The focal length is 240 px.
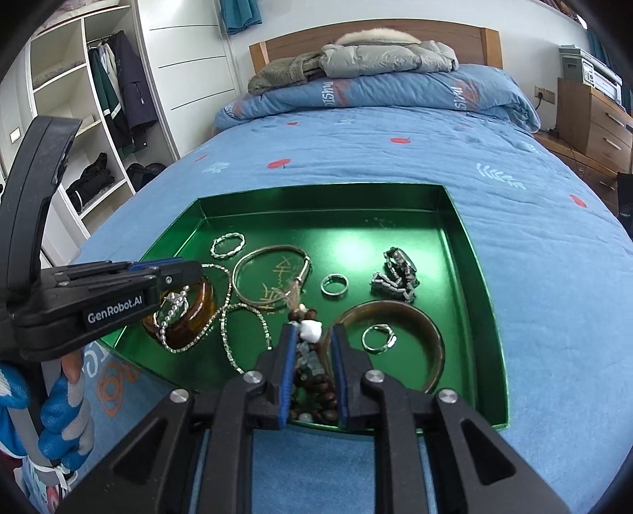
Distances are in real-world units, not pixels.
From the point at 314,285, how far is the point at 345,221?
3.37 inches

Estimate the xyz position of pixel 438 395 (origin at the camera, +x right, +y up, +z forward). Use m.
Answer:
(0.040, -0.041, 0.062)

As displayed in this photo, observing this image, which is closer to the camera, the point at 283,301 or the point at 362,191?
the point at 283,301

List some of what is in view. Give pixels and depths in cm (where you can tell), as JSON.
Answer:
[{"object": "pearl bracelet", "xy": [172, 312]}, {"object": "silver ring", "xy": [378, 338]}, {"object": "thin chain", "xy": [245, 316]}, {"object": "brown bead bracelet", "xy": [313, 382]}, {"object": "amber dish", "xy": [204, 301], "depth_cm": 18.0}, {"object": "green tray", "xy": [475, 285], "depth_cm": 13.3}]

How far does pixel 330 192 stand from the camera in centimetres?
24.8

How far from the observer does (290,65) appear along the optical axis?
2.717ft

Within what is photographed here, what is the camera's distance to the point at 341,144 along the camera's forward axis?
45.6 cm

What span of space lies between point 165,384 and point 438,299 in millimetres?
204

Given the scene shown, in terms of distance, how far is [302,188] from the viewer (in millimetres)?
253

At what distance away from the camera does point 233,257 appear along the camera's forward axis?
232 millimetres

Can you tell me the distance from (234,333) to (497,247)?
246 millimetres

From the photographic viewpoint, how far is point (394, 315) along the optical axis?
14.8 cm

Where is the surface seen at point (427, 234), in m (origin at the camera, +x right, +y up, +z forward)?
(0.106, 0.029, 0.207)

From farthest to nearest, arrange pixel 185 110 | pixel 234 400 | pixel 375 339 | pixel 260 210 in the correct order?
pixel 185 110 → pixel 260 210 → pixel 375 339 → pixel 234 400

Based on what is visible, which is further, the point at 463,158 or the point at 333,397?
the point at 463,158

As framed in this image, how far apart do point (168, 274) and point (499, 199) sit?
14.36 inches

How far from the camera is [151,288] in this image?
92 mm

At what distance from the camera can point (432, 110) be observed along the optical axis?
0.705m
